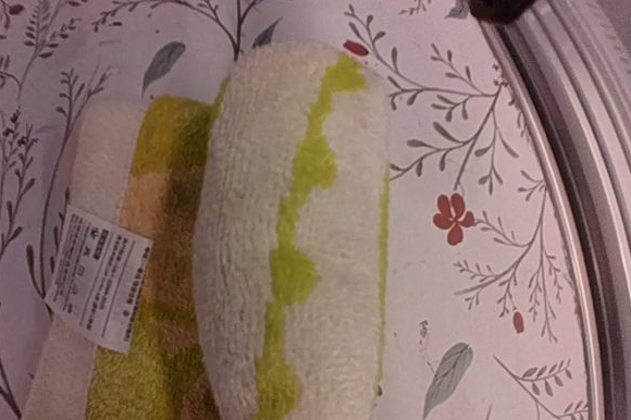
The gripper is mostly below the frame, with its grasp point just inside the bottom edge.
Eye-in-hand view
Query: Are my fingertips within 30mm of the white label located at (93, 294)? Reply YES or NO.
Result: NO
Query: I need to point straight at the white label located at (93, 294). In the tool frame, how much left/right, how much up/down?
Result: left: 55mm and up: 34mm
